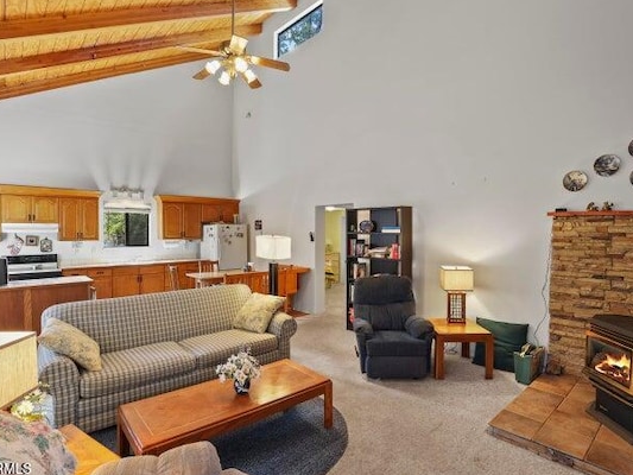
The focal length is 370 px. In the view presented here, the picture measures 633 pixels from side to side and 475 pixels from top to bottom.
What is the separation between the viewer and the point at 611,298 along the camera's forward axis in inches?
139

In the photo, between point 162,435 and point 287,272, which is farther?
point 287,272

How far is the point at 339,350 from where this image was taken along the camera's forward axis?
15.6 feet

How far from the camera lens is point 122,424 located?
2.39 meters

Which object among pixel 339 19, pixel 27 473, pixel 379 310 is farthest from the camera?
pixel 339 19

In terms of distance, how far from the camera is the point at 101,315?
11.4ft

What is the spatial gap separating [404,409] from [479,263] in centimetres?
218

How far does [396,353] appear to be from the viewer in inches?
148

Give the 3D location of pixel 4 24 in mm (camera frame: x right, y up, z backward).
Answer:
(-3200, 2185, -3880)

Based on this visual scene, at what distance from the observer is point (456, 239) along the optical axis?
4.78 m

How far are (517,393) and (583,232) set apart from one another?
1725 millimetres

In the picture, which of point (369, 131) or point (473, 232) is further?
point (369, 131)

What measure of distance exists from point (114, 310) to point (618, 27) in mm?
5515

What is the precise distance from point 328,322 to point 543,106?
4270 mm

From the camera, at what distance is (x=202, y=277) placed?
653 centimetres

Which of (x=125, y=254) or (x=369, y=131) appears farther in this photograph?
(x=125, y=254)

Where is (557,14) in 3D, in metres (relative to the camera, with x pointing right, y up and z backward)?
(2.54, 2.34, -3.85)

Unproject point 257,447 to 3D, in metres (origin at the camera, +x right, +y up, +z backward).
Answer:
(-0.43, -1.53, -2.71)

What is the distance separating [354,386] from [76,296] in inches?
171

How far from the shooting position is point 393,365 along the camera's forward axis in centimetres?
379

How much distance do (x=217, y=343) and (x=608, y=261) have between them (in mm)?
3867

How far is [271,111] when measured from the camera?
7.61 m

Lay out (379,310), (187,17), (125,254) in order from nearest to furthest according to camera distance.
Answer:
(379,310) → (187,17) → (125,254)
